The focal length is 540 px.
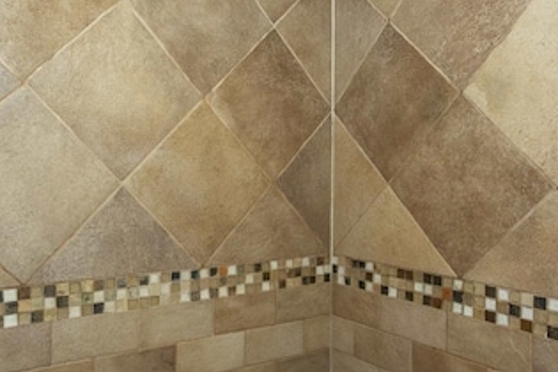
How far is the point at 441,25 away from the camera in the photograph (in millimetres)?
1449

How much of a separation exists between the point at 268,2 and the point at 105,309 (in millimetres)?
998

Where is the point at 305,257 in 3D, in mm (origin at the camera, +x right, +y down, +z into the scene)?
(81, 229, 1740)

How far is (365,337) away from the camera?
169cm

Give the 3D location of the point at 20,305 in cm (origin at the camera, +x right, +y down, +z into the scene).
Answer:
(-61, 28, 124)

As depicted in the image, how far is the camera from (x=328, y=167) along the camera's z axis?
1.78 meters

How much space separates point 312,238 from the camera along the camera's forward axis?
5.75 ft

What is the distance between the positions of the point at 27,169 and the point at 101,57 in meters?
0.33

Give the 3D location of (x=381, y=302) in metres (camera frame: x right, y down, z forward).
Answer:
(0.30, 0.34, 1.63)

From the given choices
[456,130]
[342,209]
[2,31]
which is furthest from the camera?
[342,209]

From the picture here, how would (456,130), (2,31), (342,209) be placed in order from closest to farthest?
(2,31) < (456,130) < (342,209)

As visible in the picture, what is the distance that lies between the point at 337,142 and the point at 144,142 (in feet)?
2.14

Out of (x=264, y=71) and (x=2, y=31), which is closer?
(x=2, y=31)

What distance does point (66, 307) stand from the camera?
1.30m

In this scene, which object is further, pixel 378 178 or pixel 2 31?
pixel 378 178

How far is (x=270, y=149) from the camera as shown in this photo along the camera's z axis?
1.64 m

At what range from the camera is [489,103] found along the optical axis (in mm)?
1344

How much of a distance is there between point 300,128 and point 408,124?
0.34 metres

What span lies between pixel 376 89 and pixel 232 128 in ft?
1.45

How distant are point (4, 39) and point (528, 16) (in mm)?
1205

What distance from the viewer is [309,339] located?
175cm

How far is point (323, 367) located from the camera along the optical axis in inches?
70.4

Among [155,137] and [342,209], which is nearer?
[155,137]
